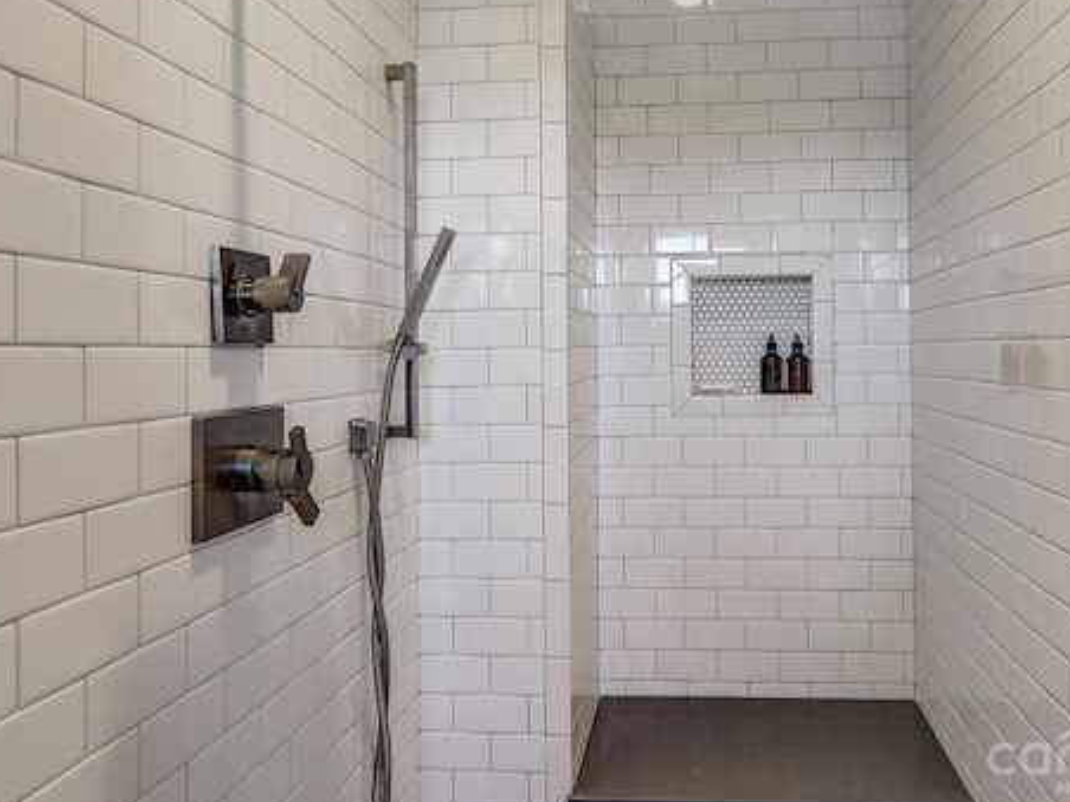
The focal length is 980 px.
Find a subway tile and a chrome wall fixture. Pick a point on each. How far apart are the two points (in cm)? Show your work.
Subway tile: pixel (1, 590), depth ≈ 75.3 cm
Chrome wall fixture: pixel (247, 471), depth ≈ 101.4 cm
Offset across the image ≈ 9.6 cm
Depth offset = 101.4 - 75.3 = 26.1 cm
Straight-line distance = √(offset across the image² + depth offset²) = √(9.6² + 26.1²) = 27.8 cm
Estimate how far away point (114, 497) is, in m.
0.863
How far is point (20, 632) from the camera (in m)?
0.767
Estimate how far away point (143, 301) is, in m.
0.901
